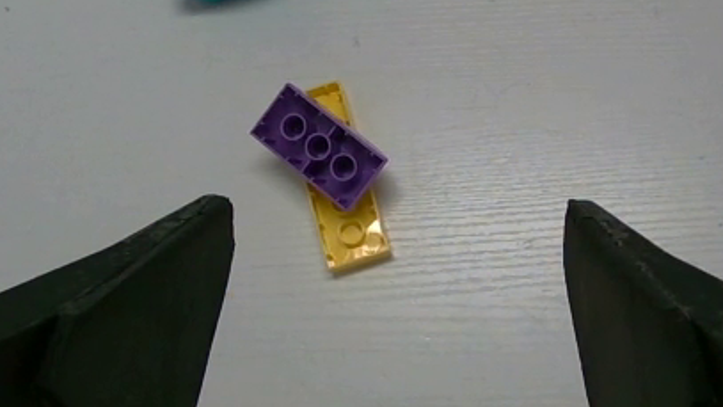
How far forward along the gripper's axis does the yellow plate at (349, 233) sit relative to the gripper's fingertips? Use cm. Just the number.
9.8
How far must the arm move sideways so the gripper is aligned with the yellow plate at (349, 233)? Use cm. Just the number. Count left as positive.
3.0
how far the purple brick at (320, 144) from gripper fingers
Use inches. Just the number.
7.8
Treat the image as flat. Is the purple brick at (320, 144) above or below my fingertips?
above
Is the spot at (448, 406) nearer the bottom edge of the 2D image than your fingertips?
yes
